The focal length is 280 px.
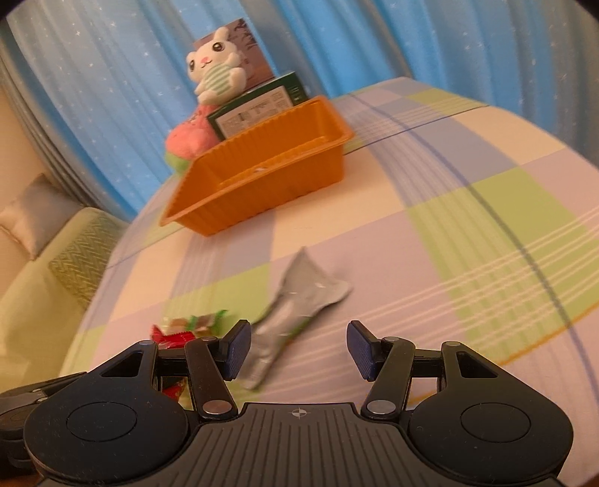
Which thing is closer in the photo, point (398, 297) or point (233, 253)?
point (398, 297)

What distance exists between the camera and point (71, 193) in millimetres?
1194

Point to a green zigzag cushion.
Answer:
(75, 255)

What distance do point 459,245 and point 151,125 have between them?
1.171 m

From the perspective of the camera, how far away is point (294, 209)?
34.1cm

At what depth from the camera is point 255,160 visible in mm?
482

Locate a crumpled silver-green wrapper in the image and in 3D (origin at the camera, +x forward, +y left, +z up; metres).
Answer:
[300,300], at (0.221, -0.001, -0.033)

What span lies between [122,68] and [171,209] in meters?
0.901

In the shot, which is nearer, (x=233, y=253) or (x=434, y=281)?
(x=434, y=281)

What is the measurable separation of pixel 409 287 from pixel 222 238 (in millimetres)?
258

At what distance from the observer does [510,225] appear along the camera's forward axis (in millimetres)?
185

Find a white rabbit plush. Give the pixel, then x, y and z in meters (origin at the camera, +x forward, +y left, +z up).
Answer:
(215, 75), at (0.471, 0.172, 0.380)

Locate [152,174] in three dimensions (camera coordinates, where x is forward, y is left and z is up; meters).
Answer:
(1.164, 0.698, 0.403)

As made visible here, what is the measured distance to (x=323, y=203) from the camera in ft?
1.067

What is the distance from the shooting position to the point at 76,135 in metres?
0.983

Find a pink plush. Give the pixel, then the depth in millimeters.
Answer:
[187,137], 584 millimeters

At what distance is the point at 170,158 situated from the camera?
62.0cm

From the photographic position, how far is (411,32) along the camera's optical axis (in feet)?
1.816

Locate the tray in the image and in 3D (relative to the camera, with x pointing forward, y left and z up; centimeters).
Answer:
[262, 195], at (34.0, 4.5, 7.9)

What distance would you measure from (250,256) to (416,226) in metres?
0.179

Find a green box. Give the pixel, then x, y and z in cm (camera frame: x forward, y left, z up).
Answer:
(255, 111), at (50.0, 8.7, 29.5)

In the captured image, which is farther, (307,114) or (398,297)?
(307,114)

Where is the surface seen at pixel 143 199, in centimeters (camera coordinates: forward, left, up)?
(128.1, 81.1, 31.2)
